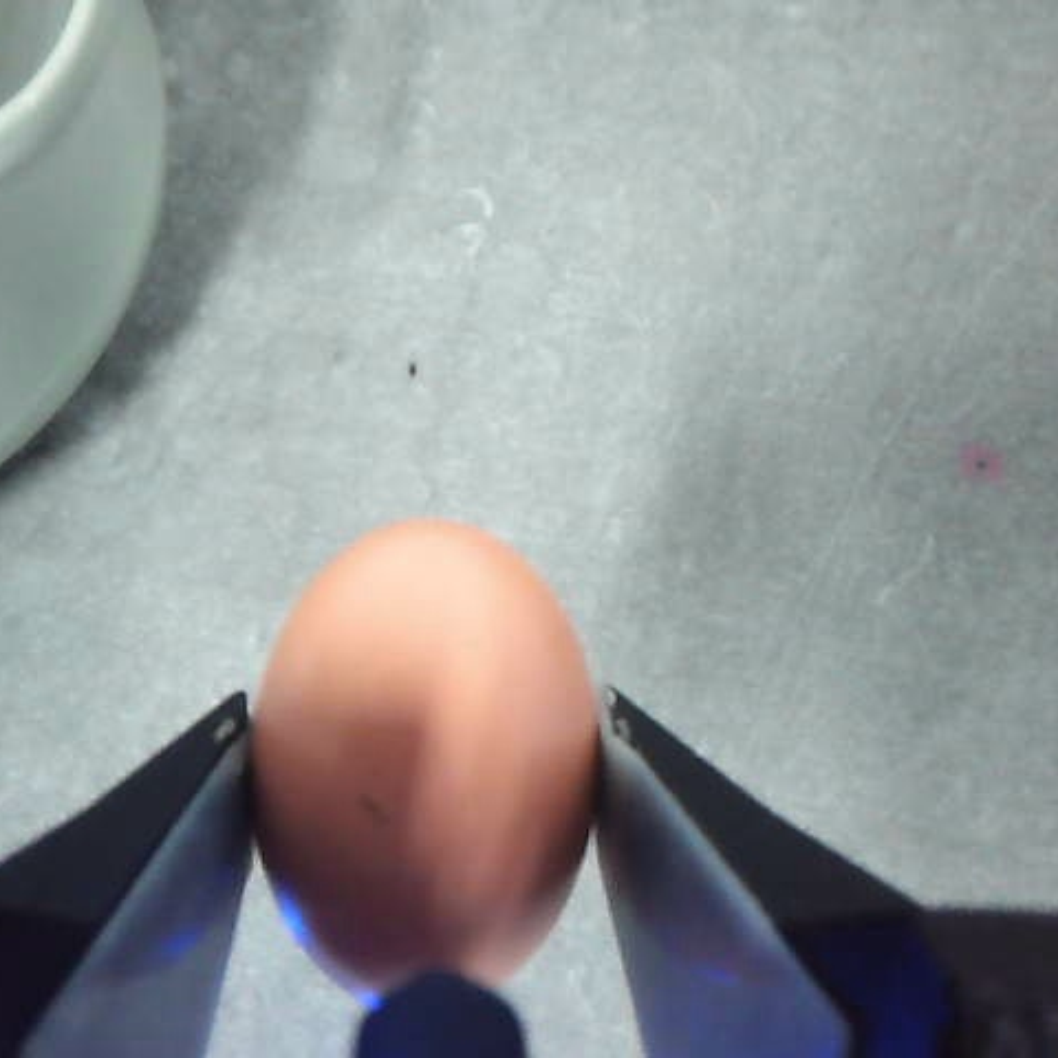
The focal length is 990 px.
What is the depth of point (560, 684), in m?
0.114
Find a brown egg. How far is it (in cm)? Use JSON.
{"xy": [424, 721], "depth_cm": 10.4}
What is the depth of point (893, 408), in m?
0.274
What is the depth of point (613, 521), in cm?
28.1
